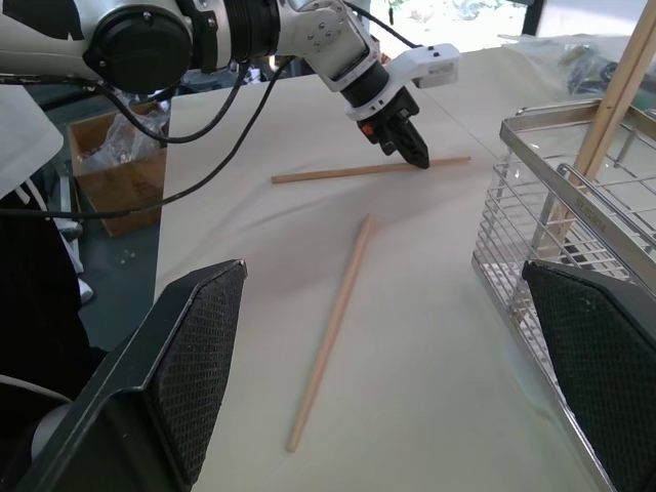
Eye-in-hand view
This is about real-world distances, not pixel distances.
The segment joining the spot at pixel 343,64 and the spot at pixel 178,365 has a length of 37 centimetres.
The direct distance between the spot at pixel 245,23 and the spot at pixel 586,321 works out to 32 centimetres.
Measured from the camera, the farther of the spot at pixel 586,321 and the spot at pixel 359,108 is the spot at pixel 359,108.
The spot at pixel 576,165 and the spot at pixel 230,253 are 29 centimetres apart.
From the camera's viewpoint, the closer of the spot at pixel 178,365 and the spot at pixel 576,165 is the spot at pixel 178,365.
Measured from the camera, the spot at pixel 230,253 is 39 centimetres away.
The camera depth at the spot at pixel 245,23 is 31 centimetres.
The spot at pixel 343,64 is at a depth of 38 centimetres.
